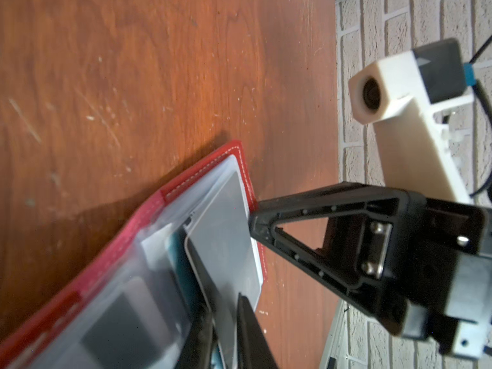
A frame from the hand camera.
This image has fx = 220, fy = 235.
Determine how far the end effector tips are from the grey credit card located at (220, 246). Answer in a sentence.
The grey credit card located at (220, 246) is located 1.0 in from the end effector's fingertips.
